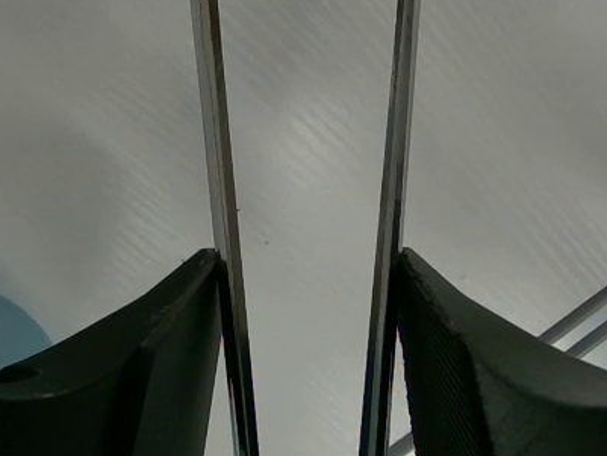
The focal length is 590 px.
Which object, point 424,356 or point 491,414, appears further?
point 424,356

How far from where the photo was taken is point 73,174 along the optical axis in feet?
0.800

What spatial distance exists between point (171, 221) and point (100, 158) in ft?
0.132

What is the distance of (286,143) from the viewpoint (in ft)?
0.806

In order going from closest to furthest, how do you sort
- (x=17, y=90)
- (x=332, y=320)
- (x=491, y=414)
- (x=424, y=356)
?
(x=491, y=414) → (x=424, y=356) → (x=17, y=90) → (x=332, y=320)

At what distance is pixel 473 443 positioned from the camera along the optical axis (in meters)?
0.078

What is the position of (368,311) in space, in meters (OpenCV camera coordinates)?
(0.031, 0.040, 0.290)

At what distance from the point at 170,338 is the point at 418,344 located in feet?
0.157

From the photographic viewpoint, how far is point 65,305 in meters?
0.273

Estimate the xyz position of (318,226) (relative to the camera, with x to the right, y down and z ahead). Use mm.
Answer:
(7, -1, 265)

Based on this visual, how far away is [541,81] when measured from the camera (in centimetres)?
24.2

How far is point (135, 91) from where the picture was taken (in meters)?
0.230

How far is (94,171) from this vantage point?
0.244 metres

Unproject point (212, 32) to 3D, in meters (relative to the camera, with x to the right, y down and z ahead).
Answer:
(-0.035, -0.075, 0.222)

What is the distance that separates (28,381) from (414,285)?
0.075 m

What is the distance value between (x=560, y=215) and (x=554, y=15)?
0.303 ft

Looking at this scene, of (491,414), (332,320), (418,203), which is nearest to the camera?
(491,414)

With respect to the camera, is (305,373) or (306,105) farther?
(305,373)

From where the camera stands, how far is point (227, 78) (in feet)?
0.756

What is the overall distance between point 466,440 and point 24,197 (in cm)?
22.0

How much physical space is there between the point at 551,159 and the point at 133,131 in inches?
7.10

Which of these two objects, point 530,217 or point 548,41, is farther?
point 530,217

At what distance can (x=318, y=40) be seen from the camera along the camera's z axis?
0.744 feet
